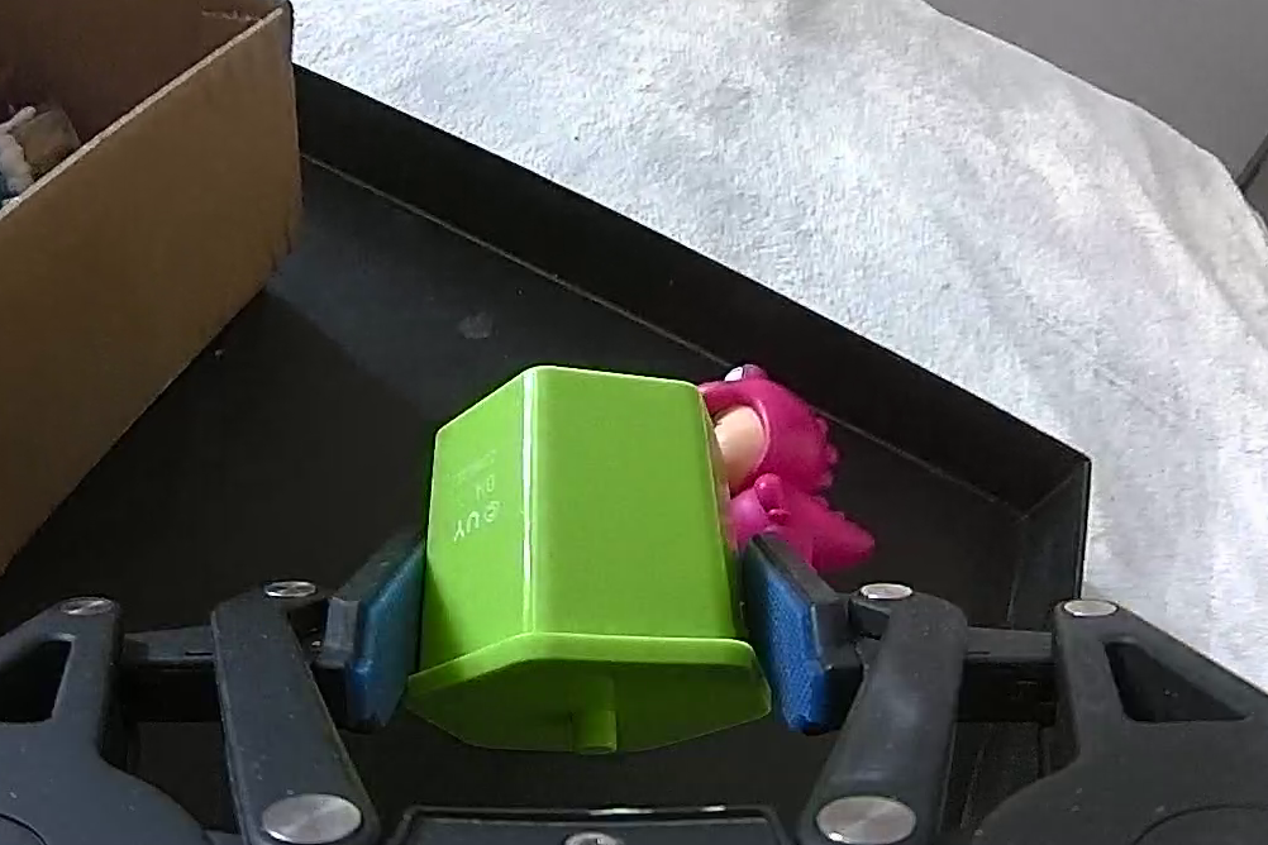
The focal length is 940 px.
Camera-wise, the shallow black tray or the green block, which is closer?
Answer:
the green block
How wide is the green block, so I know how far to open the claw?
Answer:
4.1 centimetres
